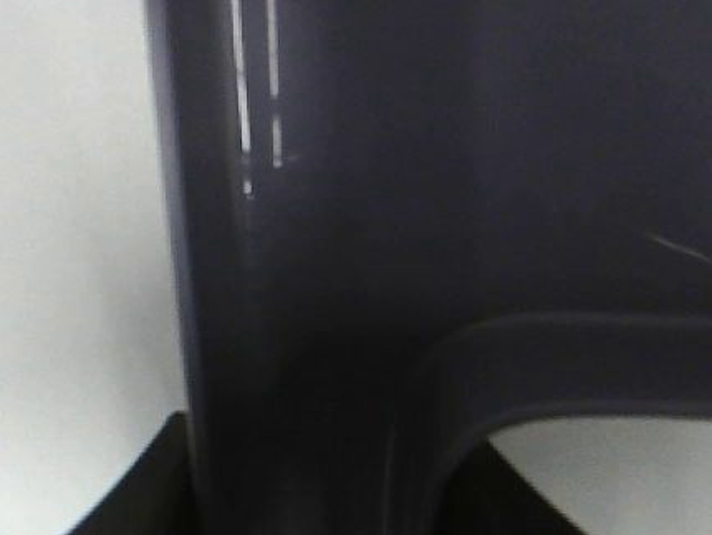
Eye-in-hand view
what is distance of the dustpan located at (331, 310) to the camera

0.110 m.

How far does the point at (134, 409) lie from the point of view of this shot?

0.119 m.

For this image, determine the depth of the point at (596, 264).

0.108 m.

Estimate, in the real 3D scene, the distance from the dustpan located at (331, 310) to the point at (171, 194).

0.026 m.

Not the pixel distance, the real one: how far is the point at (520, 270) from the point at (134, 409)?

0.059 m.

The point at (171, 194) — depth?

0.106 m.

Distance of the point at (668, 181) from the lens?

0.103 m.

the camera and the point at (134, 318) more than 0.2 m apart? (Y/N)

N.

